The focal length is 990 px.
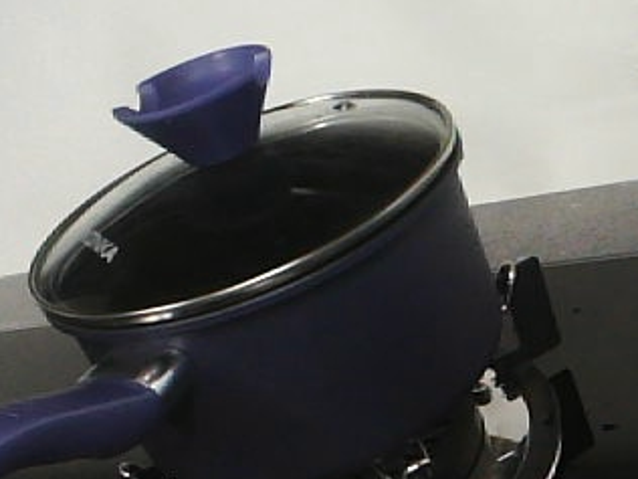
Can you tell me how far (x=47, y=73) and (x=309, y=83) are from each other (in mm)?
199

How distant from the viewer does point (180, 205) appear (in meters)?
0.389

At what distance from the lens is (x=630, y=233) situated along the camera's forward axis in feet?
1.827

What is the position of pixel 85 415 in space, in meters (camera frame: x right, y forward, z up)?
(-0.068, 0.301, -0.052)

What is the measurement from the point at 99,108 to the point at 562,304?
38.2 centimetres

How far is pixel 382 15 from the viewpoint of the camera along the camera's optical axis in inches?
24.45

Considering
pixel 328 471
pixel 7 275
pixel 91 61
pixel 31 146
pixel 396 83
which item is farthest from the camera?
pixel 7 275

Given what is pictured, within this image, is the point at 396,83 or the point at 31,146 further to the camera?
the point at 31,146

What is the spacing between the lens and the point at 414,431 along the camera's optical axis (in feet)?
1.137

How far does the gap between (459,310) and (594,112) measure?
0.297 meters

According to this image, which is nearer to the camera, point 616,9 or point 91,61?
point 616,9

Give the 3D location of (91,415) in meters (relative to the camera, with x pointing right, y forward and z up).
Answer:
(-0.067, 0.303, -0.053)

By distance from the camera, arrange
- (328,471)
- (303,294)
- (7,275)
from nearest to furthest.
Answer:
(303,294) → (328,471) → (7,275)

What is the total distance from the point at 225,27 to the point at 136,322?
0.374 m

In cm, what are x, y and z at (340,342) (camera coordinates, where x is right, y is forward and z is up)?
(0.7, 32.5, -3.4)

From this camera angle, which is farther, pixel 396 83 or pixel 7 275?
pixel 7 275

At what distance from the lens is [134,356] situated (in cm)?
33.4

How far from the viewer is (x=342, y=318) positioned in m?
0.322

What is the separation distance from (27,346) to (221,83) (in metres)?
0.390

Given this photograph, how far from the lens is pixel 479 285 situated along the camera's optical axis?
36.8 cm

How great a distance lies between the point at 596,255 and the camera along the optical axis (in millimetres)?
551

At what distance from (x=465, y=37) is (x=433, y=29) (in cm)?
2.1

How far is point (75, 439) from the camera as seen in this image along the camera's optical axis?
0.298 meters
